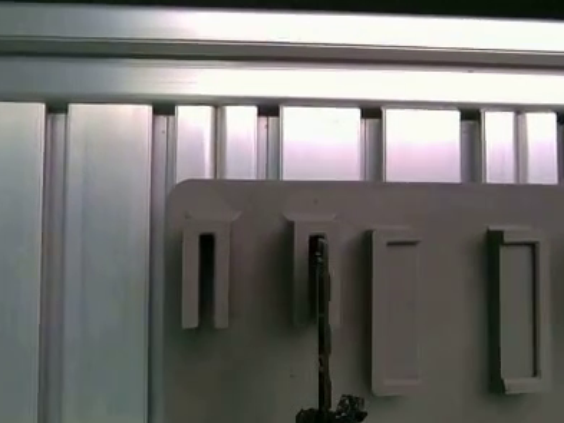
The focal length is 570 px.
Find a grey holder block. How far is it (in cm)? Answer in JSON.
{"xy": [517, 250], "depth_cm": 20.5}
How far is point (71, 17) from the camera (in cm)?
21.0
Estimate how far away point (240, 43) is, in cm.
21.5
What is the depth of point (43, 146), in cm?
20.9
